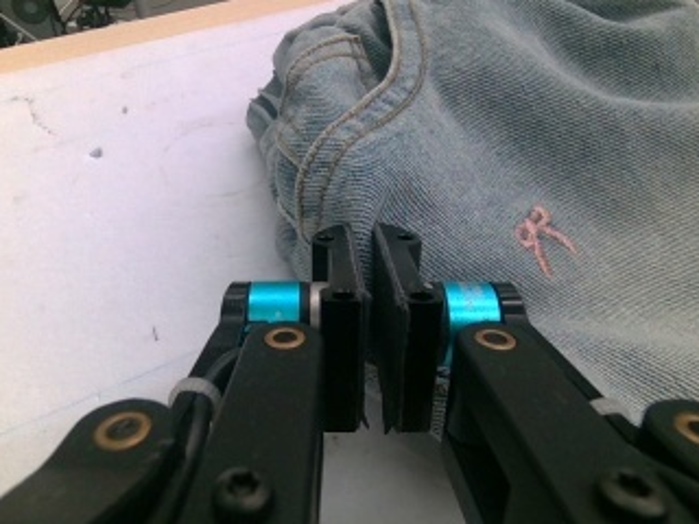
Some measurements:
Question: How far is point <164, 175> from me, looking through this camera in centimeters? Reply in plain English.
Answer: The z-distance from the camera to point <164, 175> is 19 cm.

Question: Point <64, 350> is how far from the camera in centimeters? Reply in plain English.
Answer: Point <64, 350> is at a depth of 14 cm.

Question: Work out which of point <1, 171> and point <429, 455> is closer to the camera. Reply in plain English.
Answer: Between point <1, 171> and point <429, 455>, the lens is nearest to point <429, 455>.

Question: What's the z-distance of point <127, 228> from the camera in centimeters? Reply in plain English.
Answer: The depth of point <127, 228> is 17 cm.

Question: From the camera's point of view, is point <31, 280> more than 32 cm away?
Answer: No.

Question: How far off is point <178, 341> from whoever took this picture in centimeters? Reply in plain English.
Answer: Point <178, 341> sits 15 cm from the camera.

